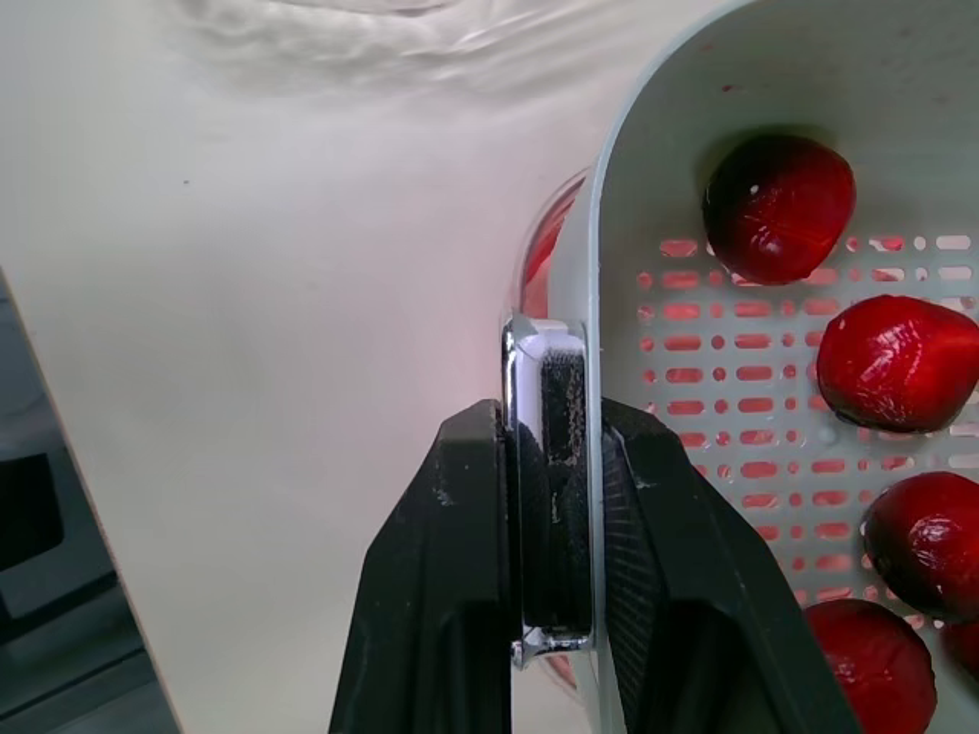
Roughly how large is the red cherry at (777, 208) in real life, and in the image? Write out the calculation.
True size ≈ 3.2 cm
Edge pixels: (716, 173), (836, 241)
Size in the image = √((836 - 716)² + (241 - 173)²) = 138 px
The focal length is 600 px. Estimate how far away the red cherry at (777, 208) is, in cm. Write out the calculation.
Depth = focal length · true size / size in the image = 600 · 3.2 / 138 = 13.9 cm
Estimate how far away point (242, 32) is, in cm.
21.6
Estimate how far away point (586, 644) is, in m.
0.073
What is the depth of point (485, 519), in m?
0.064
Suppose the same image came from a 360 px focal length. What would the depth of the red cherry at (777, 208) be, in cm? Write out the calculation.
Depth = focal length · true size / size in the image = 360 · 3.2 / 138 = 8.3 cm
